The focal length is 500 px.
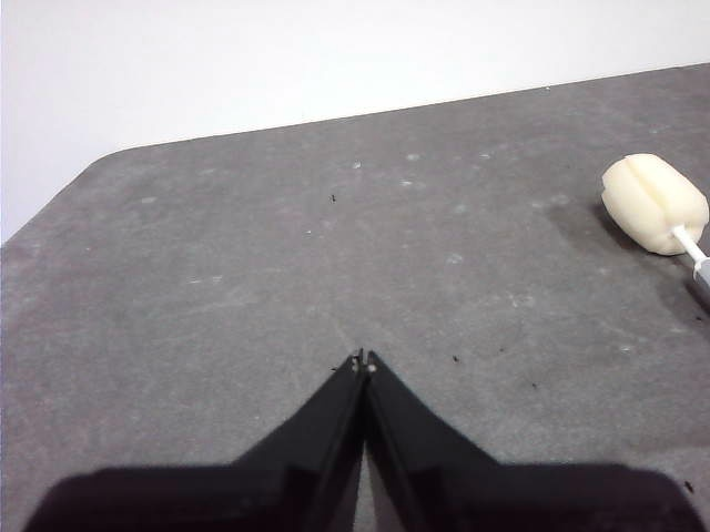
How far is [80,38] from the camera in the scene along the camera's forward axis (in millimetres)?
657

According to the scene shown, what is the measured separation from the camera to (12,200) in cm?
76.1

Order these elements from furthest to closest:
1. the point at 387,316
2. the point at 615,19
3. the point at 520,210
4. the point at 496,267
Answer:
the point at 615,19 → the point at 520,210 → the point at 496,267 → the point at 387,316

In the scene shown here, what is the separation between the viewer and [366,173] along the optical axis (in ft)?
1.814

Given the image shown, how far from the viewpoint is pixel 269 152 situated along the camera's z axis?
0.653m

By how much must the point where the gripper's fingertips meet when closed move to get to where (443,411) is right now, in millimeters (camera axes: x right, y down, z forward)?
(42, 50, 133)

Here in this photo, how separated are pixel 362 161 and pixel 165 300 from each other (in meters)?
0.291

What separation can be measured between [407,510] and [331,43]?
699mm

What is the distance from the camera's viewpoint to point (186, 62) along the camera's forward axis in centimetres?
68.4

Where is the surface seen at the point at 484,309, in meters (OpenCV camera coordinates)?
(0.080, 0.028, 0.331)

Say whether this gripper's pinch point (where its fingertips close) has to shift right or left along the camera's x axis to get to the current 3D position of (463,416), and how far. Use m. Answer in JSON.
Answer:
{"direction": "right", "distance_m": 0.052}

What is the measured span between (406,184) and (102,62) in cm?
46.3

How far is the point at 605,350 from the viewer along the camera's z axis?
28.8 cm

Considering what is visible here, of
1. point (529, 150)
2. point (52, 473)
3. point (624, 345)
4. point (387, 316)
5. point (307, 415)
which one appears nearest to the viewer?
point (307, 415)

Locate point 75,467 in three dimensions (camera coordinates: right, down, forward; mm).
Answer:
(-151, 106, 266)

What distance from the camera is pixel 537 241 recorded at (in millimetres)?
393

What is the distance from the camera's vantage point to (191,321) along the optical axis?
36.2 centimetres

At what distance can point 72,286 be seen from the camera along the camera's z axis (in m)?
0.426

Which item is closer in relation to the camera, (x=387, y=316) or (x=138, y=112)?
(x=387, y=316)

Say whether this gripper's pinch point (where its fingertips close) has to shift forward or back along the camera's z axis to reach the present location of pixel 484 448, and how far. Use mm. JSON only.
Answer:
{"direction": "forward", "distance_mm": 112}

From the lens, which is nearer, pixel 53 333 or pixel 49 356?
pixel 49 356

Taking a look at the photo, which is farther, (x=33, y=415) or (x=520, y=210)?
(x=520, y=210)

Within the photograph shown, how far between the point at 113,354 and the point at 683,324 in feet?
1.182

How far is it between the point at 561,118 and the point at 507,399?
0.462 metres

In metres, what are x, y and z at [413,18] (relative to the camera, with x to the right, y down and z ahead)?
(0.067, -0.332, 0.675)

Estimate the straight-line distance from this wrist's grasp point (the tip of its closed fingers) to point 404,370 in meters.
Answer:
0.167

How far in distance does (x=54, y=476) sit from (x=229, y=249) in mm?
225
